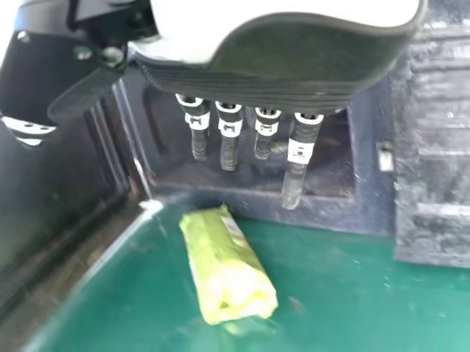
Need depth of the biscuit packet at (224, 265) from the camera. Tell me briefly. I'd say 185 mm.
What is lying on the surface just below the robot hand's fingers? A yellow-green wrapped packet
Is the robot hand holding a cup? No, it isn't
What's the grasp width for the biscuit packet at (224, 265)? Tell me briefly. 54 mm or so.
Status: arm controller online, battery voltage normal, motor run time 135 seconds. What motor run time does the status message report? The reported motor run time is 135 seconds.
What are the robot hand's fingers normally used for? They are used for gripping and picking up objects.
